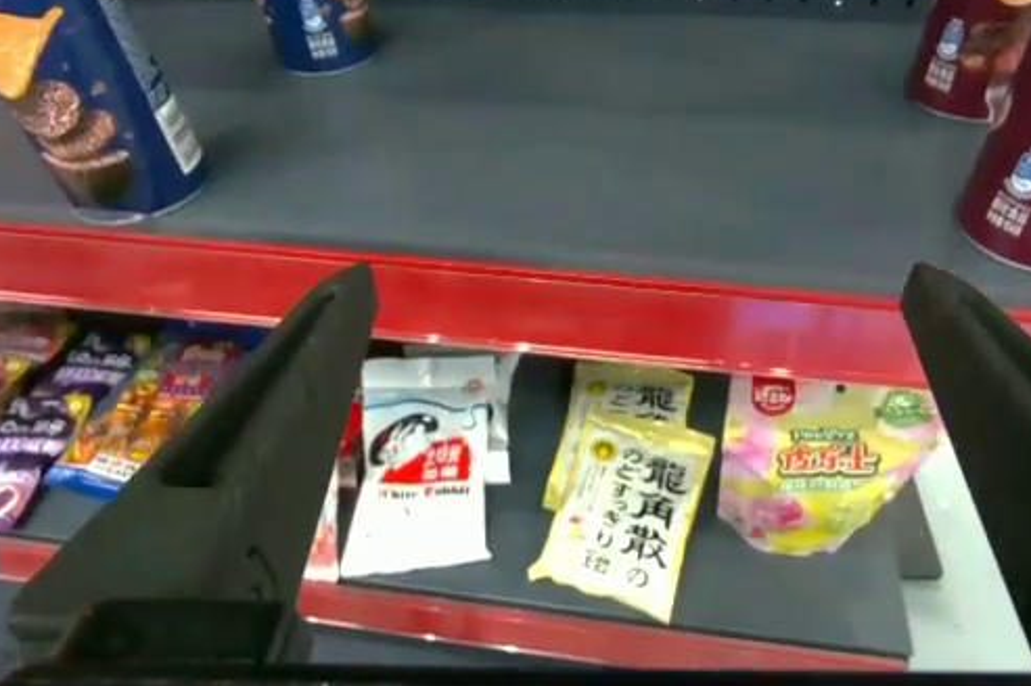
Hey, could you tell me where the yellow packet sits relative to the gripper camera? Give me x, y, z in mm, with the axes defined as x right, y down, z forward. (27, 211, 645)
